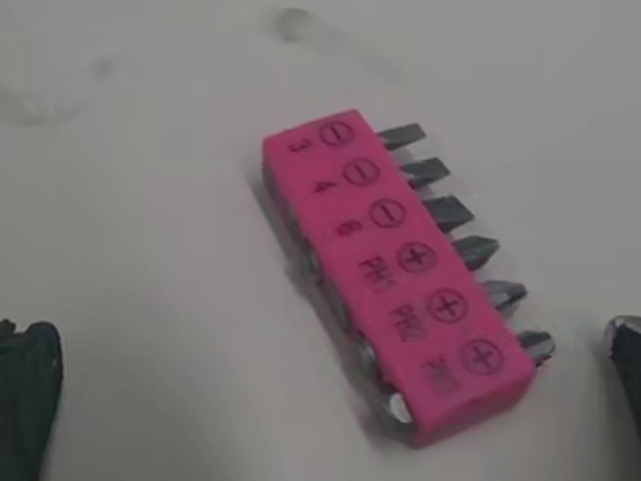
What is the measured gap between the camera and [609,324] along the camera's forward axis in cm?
10.3

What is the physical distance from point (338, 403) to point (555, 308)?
0.03 metres

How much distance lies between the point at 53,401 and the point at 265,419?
26 mm

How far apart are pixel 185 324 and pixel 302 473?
2.5 cm

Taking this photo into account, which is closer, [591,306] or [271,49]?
[591,306]

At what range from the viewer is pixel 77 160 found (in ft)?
0.39

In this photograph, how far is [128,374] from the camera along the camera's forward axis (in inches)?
3.86

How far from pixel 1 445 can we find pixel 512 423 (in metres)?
0.06

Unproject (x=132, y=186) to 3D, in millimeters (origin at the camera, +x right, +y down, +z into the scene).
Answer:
(-28, -8, 117)

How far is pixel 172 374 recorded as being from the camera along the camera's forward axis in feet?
0.32

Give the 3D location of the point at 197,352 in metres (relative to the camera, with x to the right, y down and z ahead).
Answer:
(-0.016, 0.014, 0.100)

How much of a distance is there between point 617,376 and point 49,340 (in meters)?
0.07

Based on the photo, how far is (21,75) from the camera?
13.1 cm

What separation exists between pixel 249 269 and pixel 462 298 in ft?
0.10

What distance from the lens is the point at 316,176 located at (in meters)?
0.11

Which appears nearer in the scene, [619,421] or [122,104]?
[619,421]

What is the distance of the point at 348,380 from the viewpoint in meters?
0.10

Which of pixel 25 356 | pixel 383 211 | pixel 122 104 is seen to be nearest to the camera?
pixel 25 356

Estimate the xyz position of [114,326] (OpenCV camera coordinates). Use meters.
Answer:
(-0.027, 0.011, 0.102)

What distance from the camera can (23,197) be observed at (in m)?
0.12

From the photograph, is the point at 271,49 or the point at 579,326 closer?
the point at 579,326

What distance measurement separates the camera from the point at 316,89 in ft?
0.43

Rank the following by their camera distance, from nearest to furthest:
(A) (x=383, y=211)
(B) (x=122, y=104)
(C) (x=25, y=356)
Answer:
(C) (x=25, y=356), (A) (x=383, y=211), (B) (x=122, y=104)
